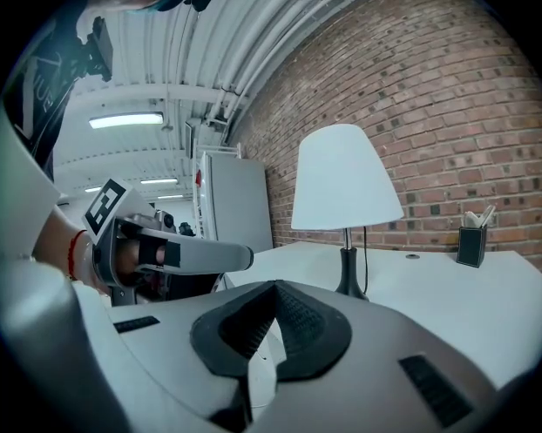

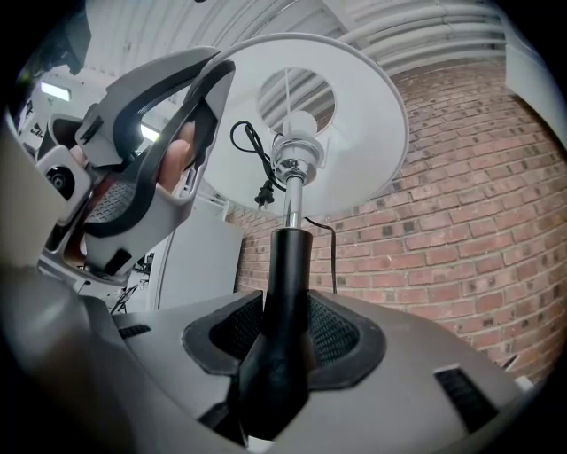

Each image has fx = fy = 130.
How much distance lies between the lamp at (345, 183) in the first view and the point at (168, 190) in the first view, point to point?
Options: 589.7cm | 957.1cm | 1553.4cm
589.7cm
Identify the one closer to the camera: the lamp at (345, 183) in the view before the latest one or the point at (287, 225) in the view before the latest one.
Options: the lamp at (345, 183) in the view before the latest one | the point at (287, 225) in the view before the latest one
the lamp at (345, 183) in the view before the latest one
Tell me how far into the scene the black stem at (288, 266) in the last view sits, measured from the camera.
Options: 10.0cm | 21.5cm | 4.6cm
10.0cm
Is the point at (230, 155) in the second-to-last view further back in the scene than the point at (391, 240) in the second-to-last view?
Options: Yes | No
Yes
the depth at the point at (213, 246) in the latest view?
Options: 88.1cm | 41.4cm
88.1cm
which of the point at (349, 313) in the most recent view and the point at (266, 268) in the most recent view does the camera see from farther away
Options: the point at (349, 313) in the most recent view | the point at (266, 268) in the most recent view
the point at (266, 268) in the most recent view
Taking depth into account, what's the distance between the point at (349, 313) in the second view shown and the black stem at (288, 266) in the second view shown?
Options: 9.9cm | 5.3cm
5.3cm
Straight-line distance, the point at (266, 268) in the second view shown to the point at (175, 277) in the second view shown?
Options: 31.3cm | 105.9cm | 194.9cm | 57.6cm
57.6cm
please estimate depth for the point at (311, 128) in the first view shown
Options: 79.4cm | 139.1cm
79.4cm
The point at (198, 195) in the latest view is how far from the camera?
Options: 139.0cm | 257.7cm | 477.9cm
139.0cm
